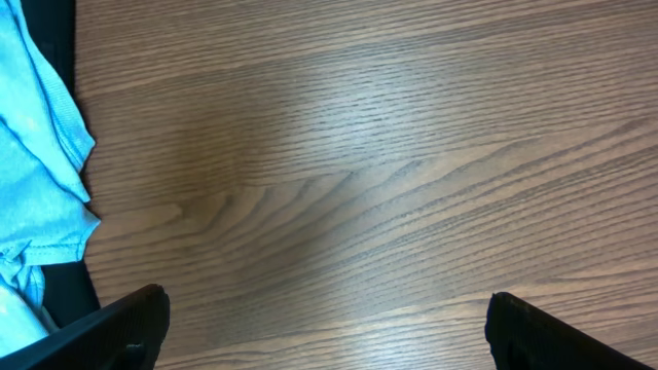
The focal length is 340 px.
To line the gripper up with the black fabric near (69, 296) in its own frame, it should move 19.4cm to the left and 11.0cm down.
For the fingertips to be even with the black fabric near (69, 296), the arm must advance 11.4cm.
